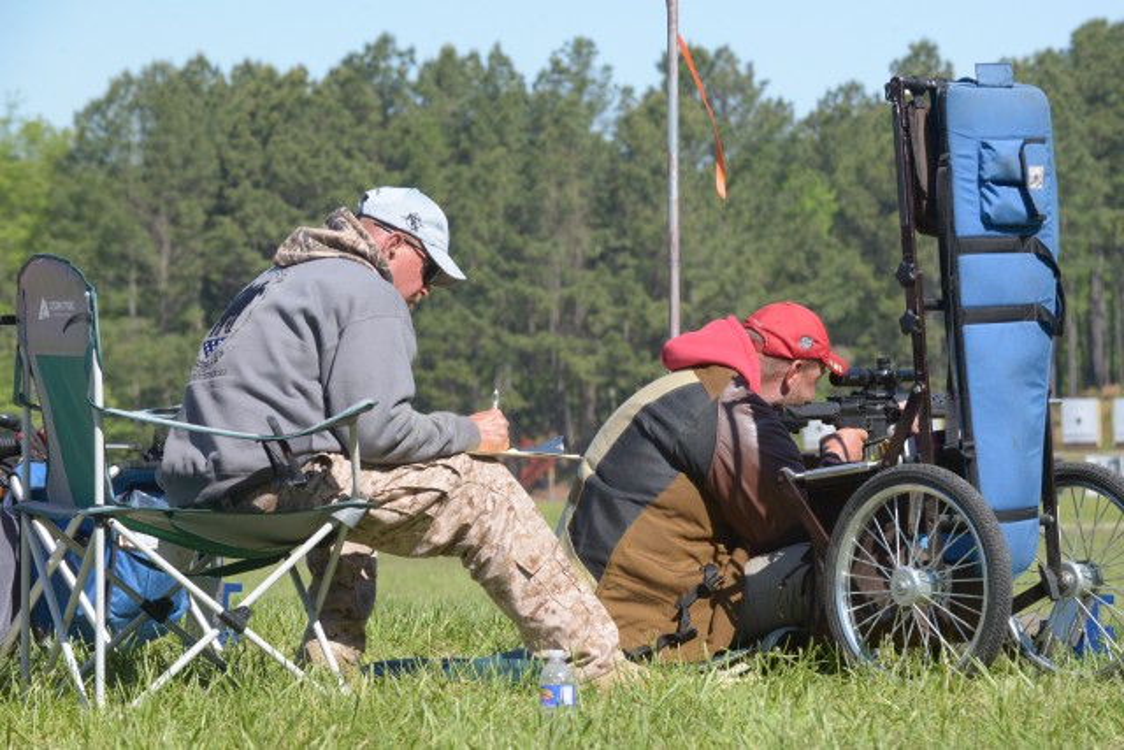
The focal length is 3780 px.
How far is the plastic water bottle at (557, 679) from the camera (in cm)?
845.5
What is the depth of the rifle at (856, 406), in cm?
1116.4
